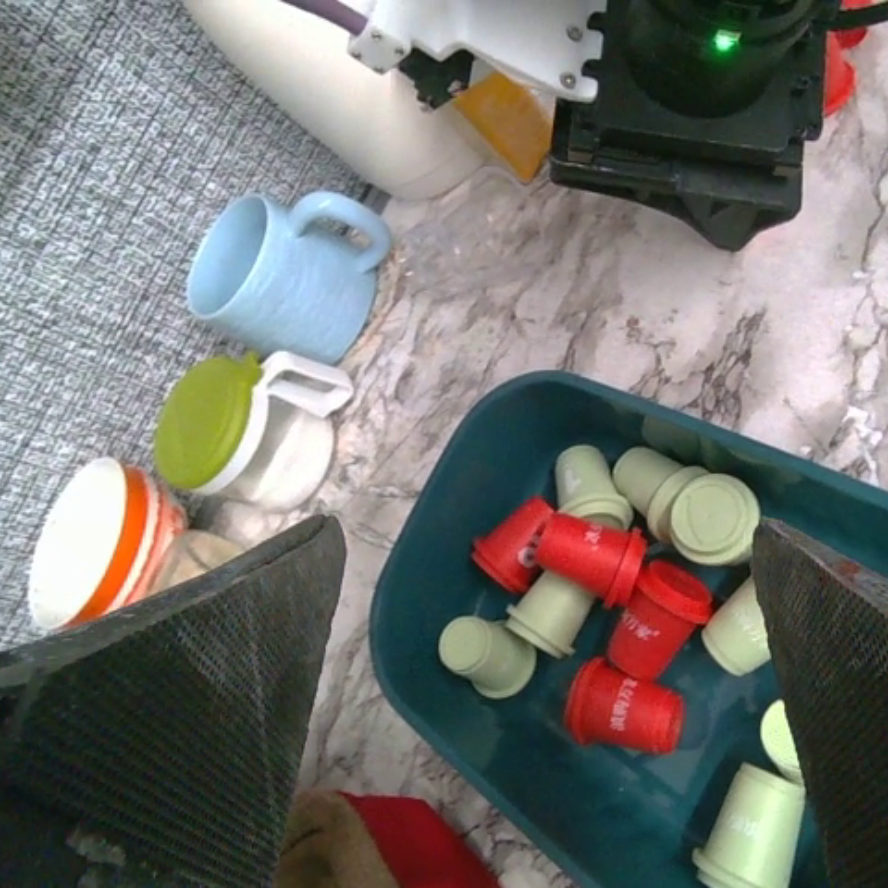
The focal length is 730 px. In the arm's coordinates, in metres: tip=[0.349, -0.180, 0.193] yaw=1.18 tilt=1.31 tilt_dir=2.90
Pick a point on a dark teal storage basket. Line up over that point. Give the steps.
Dark teal storage basket: at (620, 818)
Going straight down, the gripper lands at: (747, 630)
Error right in the picture ≈ -0.063 m
Error up in the picture ≈ -0.067 m
Picture right, in the arm's axes = (cos(yaw), sin(yaw)) = (cos(1.18), sin(1.18)) = (0.381, 0.925)
Picture up, in the arm's axes = (-sin(yaw), cos(yaw)) = (-0.925, 0.381)
Move = error right × picture right + error up × picture up = -0.063 × (0.381, 0.925) + (-0.067) × (-0.925, 0.381) = (0.038, -0.084) m
Goal = tip + move = (0.349, -0.180) + (0.038, -0.084) = (0.387, -0.264) m
Length of the move = √(0.038² + (-0.084)²) = 0.092 m
Lined up already (within 0.02 m)? 0.092 ≥ 0.02, so no
